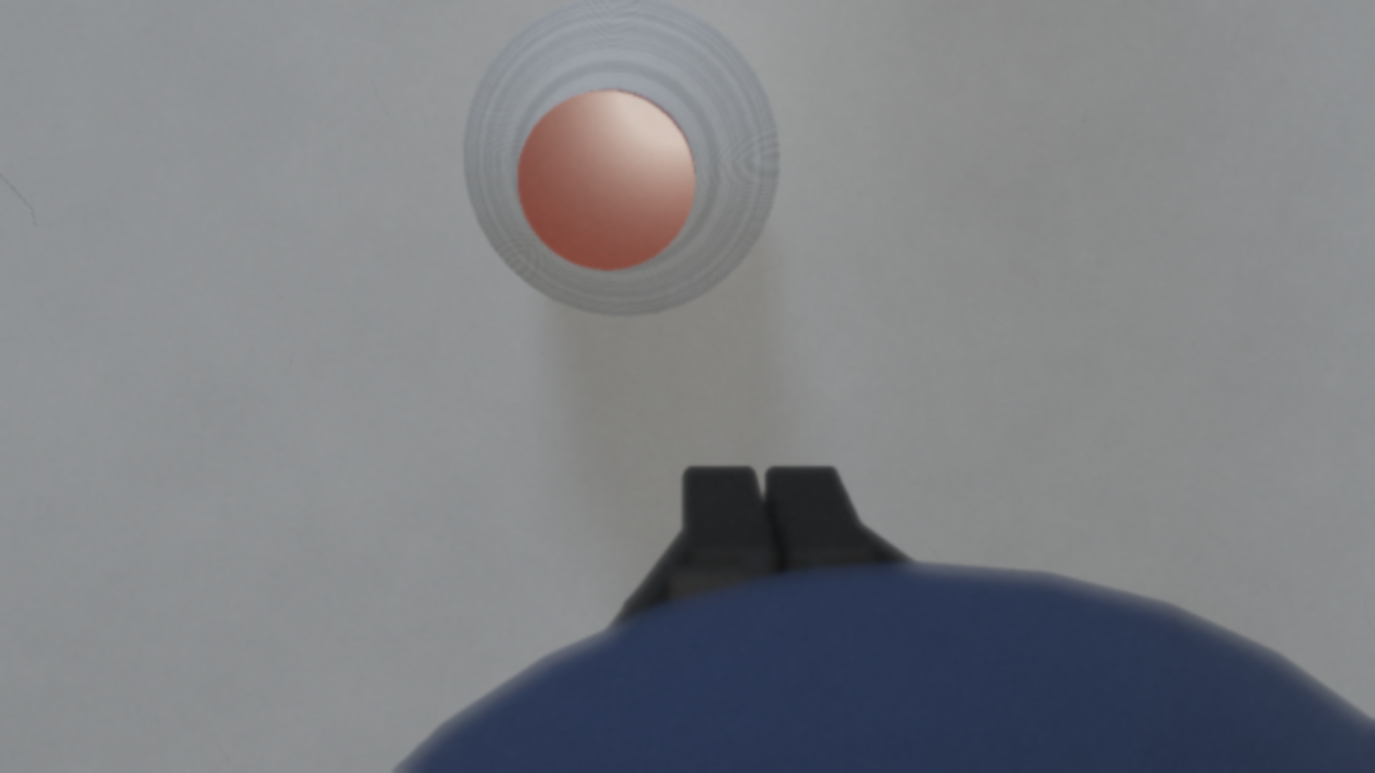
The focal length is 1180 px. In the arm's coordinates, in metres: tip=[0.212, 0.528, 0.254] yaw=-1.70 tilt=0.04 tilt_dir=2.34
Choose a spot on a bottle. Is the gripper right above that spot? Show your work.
Bottle: at (621, 155)
Where the gripper would land: (719, 242)
Gap right in the image ≈ -0.020 m
Gap up in the image ≈ 0.036 m
Image right, in the arm's axes = (cos(yaw), sin(yaw)) = (cos(-1.70), sin(-1.70)) = (-0.129, -0.992)
Image up, in the arm's axes = (-sin(yaw), cos(yaw)) = (0.992, -0.129)
Move = gap right × image right + gap up × image up = -0.020 × (-0.129, -0.992) + 0.036 × (0.992, -0.129) = (0.038, 0.015) m
New position = tip + move = (0.212, 0.528) + (0.038, 0.015) = (0.250, 0.543) m
Length of the move = √(0.038² + 0.015²) = 0.041 m
Lined up (within 0.02 m)? 0.041 ≥ 0.02, so no
